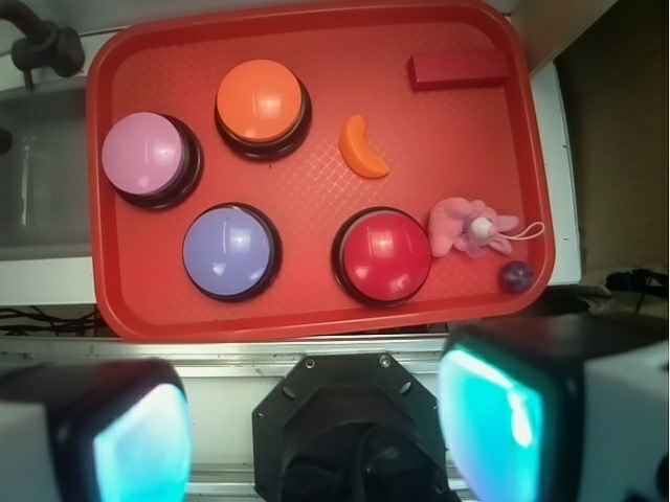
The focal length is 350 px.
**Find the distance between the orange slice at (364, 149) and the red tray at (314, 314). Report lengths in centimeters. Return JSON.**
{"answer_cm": 15.3}

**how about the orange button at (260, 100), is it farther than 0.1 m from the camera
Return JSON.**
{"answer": true}

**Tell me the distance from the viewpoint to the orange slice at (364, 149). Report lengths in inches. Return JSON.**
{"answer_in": 12.0}

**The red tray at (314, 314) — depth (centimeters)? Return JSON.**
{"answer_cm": 30.7}

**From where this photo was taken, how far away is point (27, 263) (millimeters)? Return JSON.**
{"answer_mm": 320}

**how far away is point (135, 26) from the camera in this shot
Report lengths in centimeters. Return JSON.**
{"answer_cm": 31.5}

